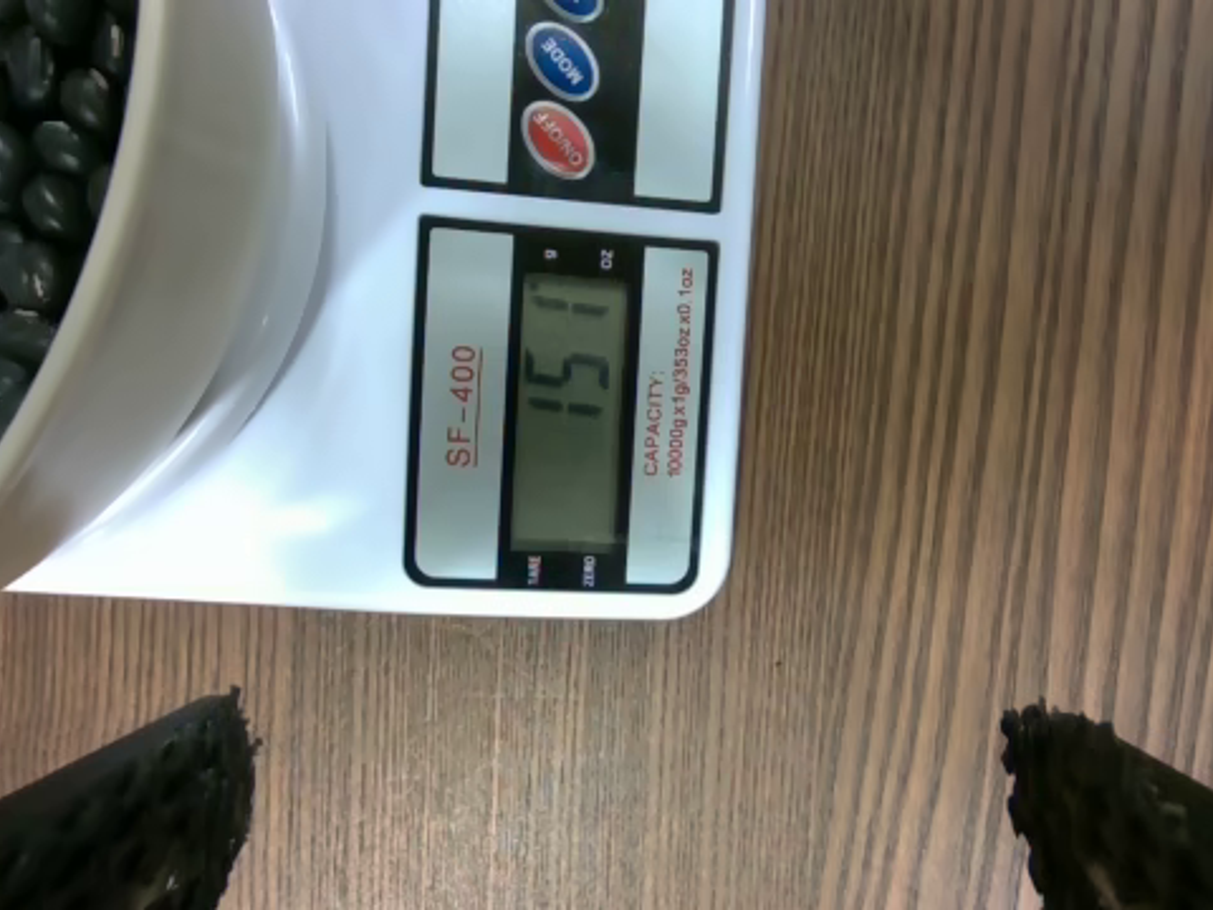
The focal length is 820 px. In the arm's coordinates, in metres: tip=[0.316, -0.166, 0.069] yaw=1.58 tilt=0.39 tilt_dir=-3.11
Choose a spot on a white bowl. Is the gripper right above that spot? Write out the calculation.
White bowl: at (185, 226)
Where the gripper would land: (651, 610)
Gap right in the picture: about -0.046 m
Gap up in the picture: about 0.056 m
Picture right, in the arm's axes = (cos(yaw), sin(yaw)) = (cos(1.58), sin(1.58)) = (-0.009, 1.000)
Picture up, in the arm's axes = (-sin(yaw), cos(yaw)) = (-1.000, -0.009)
Move = gap right * picture right + gap up * picture up = -0.046 * (-0.009, 1.000) + 0.056 * (-1.000, -0.009) = (-0.056, -0.047) m
New position = tip + move = (0.316, -0.166) + (-0.056, -0.047) = (0.260, -0.213) m
Length of the move = sqrt((-0.056)^2 + (-0.047)^2) = 0.073 m
Lined up (within 0.02 m)? 0.073 >= 0.02, so no
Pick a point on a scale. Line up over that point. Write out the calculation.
Scale: at (456, 453)
Where the gripper would land: (651, 610)
Gap right in the picture: about -0.037 m
Gap up in the picture: about 0.029 m
Picture right, in the arm's axes = (cos(yaw), sin(yaw)) = (cos(1.58), sin(1.58)) = (-0.009, 1.000)
Picture up, in the arm's axes = (-sin(yaw), cos(yaw)) = (-1.000, -0.009)
Move = gap right * picture right + gap up * picture up = -0.037 * (-0.009, 1.000) + 0.029 * (-1.000, -0.009) = (-0.029, -0.037) m
New position = tip + move = (0.316, -0.166) + (-0.029, -0.037) = (0.287, -0.203) m
Length of the move = sqrt((-0.029)^2 + (-0.037)^2) = 0.047 m
Lined up before the move (within 0.02 m)? 0.047 >= 0.02, so no
